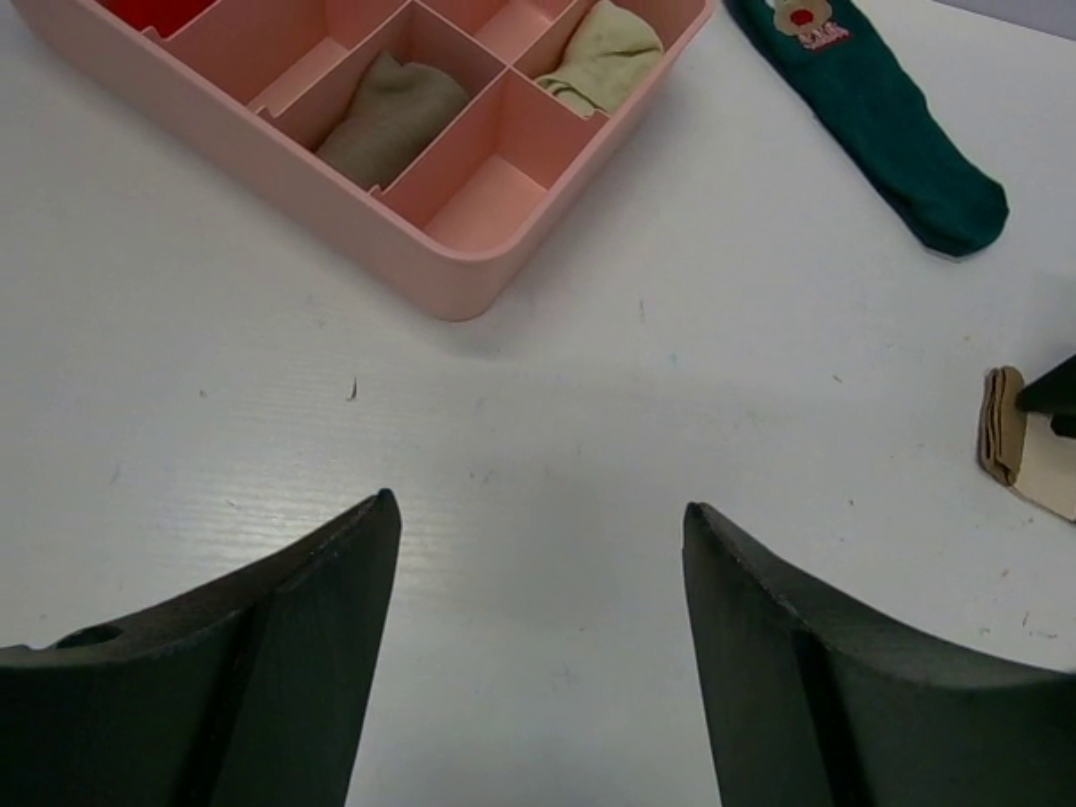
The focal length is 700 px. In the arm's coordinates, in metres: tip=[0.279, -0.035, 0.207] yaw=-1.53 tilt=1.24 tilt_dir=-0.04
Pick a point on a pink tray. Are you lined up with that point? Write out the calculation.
Pink tray: pixel (252, 79)
Spot straight below the gripper: (455, 606)
Offset right in the picture ≈ -0.129 m
Offset up in the picture ≈ 0.266 m
Picture right, in the arm's axes = (cos(yaw), sin(yaw)) = (cos(-1.53), sin(-1.53)) = (0.041, -0.999)
Picture up, in the arm's axes = (-sin(yaw), cos(yaw)) = (0.999, 0.041)
Move = offset right × picture right + offset up × picture up = -0.129 × (0.041, -0.999) + 0.266 × (0.999, 0.041) = (0.260, 0.140) m
Target = tip + move = (0.279, -0.035) + (0.260, 0.140) = (0.539, 0.105) m
Length of the move = √(0.260² + 0.140²) = 0.295 m
Lined up (within 0.02 m)? 0.295 ≥ 0.02, so no
